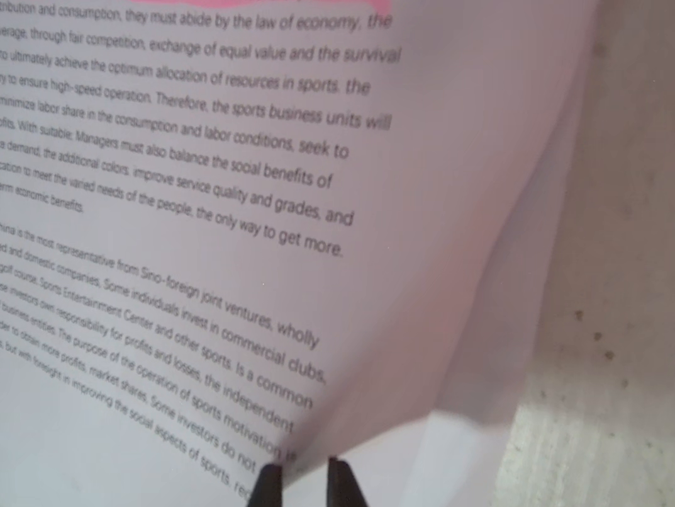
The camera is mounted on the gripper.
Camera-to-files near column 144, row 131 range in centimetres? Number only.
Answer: 11.2
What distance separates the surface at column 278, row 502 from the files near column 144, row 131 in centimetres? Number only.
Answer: 9.2
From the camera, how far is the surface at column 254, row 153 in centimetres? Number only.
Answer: 10.7
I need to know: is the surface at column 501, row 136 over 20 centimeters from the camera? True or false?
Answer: false
